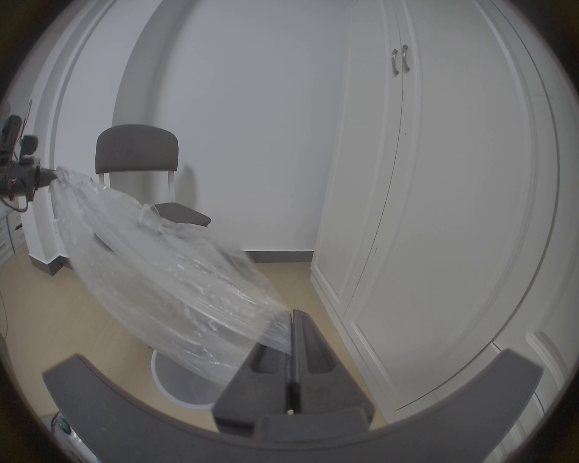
Input: depth of the spot at pixel (270, 238)
Output: Approx. 102.6 cm
Input: what depth is the spot at pixel (194, 208) at
Output: Approx. 83.3 cm
Input: which of the spot at pixel (397, 177) and the spot at pixel (251, 190) does the camera see from farther away
Output: The spot at pixel (251, 190)
Input: Estimate depth: the spot at pixel (268, 143).
Output: Approx. 79.8 cm
Input: Work out whether the spot at pixel (405, 302) or the spot at pixel (253, 243) is the more distant one.
Output: The spot at pixel (253, 243)
